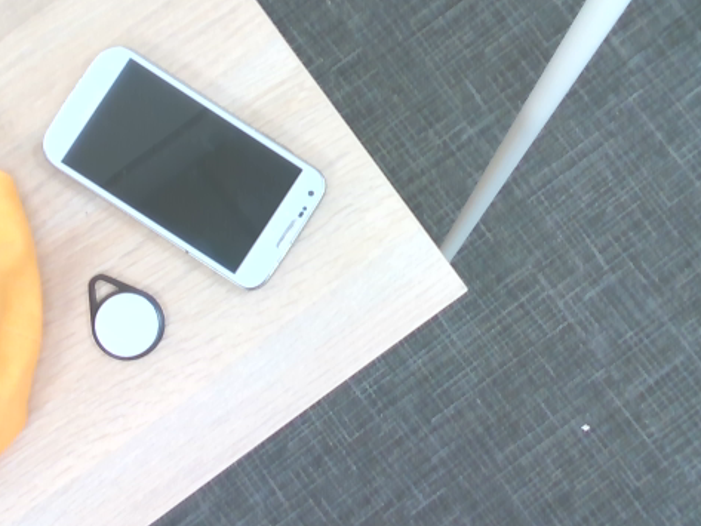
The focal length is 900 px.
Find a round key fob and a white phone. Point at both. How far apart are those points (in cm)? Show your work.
Round key fob: pixel (128, 317), depth: about 46.9 cm
White phone: pixel (183, 163), depth: about 46.9 cm
Difference in the image plane: about 8.5 cm
Depth difference = 46.9 - 46.9 = 0.0 cm
Total distance = sqrt(difference in the image plane^2 + depth difference^2) = sqrt(8.5^2 + 0.0^2) = 8.5 cm
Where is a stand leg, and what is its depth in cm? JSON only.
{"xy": [563, 68], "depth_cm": 56.6}
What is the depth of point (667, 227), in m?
1.222
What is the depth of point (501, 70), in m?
1.258
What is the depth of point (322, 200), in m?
0.475
